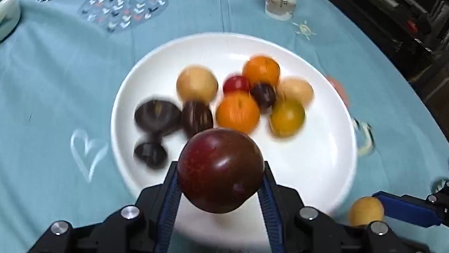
<question>Is the dark red plum too wide for a parallel gripper with a 2 cm stroke?</question>
<answer>yes</answer>
<question>Which side of the image should the white plate at column 321, row 167 move toward to become horizontally centred?</question>
<answer>left</answer>
<question>Versus the white plate at column 321, row 167, is the dark red plum closer or farther in camera depth?</question>
<answer>closer</answer>
